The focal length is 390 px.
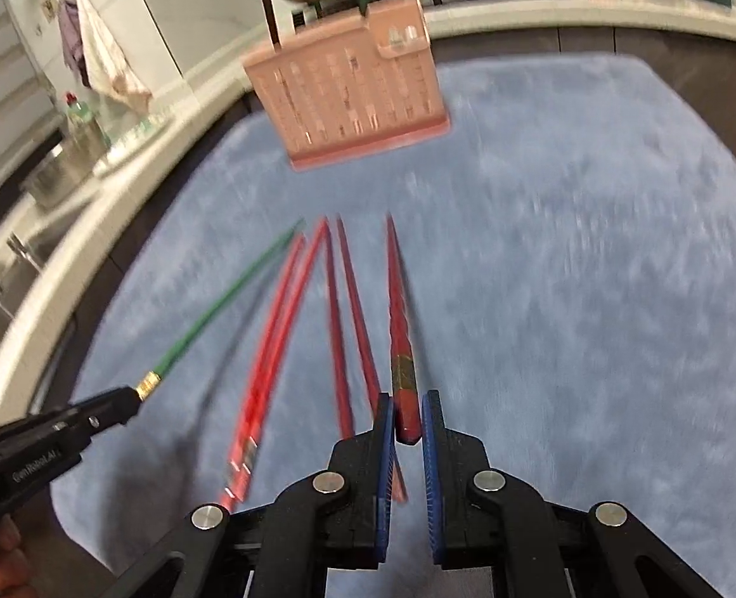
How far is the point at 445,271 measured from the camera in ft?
0.879

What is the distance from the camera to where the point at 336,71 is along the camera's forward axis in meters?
0.335

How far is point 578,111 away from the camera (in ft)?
1.130

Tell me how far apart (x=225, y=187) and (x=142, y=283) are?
163 millimetres

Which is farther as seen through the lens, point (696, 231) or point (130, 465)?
point (130, 465)

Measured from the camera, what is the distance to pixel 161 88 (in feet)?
2.551

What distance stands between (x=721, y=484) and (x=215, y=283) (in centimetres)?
40.9

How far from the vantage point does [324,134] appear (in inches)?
15.57

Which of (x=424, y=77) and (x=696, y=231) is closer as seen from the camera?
(x=696, y=231)

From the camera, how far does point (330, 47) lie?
31.4 cm

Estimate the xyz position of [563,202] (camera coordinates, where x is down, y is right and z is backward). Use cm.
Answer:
(-7.6, 14.9, -27.2)

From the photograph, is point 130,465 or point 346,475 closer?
point 346,475

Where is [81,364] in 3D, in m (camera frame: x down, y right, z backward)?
(0.081, -0.380, -0.411)

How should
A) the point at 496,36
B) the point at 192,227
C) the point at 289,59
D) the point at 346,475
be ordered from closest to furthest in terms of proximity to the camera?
the point at 346,475 < the point at 289,59 < the point at 192,227 < the point at 496,36

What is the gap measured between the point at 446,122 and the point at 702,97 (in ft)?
2.355

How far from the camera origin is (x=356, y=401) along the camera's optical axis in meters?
0.230

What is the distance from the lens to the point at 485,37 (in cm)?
61.1

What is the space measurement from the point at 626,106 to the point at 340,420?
429mm

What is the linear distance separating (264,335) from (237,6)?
117.1 centimetres

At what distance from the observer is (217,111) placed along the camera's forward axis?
0.690 m

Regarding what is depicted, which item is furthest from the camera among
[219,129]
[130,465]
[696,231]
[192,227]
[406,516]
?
[219,129]

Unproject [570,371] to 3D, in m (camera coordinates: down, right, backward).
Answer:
(0.040, 0.110, -0.193)

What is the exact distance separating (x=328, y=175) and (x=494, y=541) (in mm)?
391
